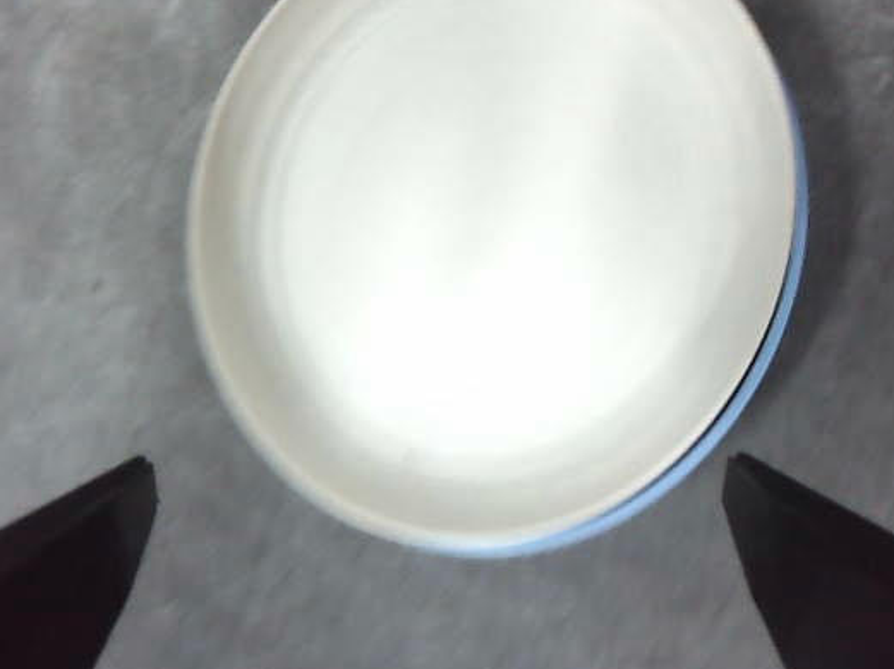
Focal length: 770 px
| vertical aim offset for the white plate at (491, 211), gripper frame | 0.2 cm up. |
